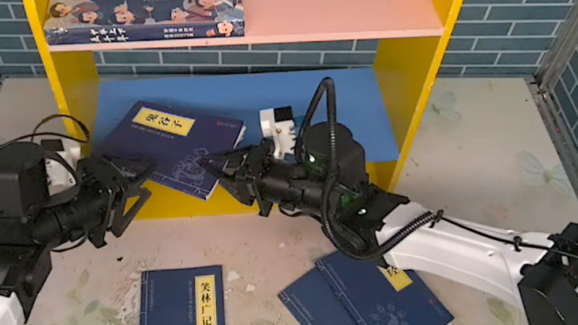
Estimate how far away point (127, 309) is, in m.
0.92
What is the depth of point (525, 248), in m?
0.53
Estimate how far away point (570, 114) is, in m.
1.21
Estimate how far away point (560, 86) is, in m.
1.26
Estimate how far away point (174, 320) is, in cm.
89.9
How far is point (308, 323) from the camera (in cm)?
89.8
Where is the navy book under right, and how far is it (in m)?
(314, 298), 0.921 m
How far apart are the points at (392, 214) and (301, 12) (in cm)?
27.9
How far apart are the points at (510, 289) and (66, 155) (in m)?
0.53
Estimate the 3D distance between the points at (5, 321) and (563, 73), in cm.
117.8
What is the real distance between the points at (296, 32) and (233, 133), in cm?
18.1
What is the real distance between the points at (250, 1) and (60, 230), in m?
0.37
